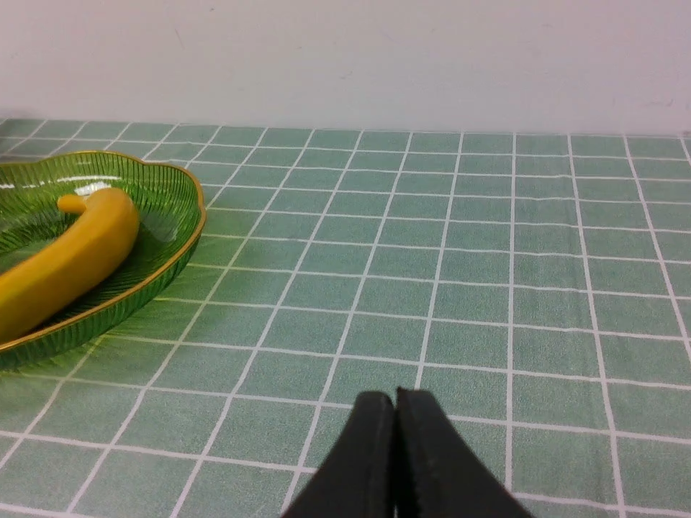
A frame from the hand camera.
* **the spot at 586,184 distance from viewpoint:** 20.2 in
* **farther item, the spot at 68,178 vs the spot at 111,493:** the spot at 68,178
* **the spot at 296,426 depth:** 12.6 in
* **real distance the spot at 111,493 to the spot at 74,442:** 1.7 in
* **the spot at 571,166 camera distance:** 21.2 in
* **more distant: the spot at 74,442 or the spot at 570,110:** the spot at 570,110
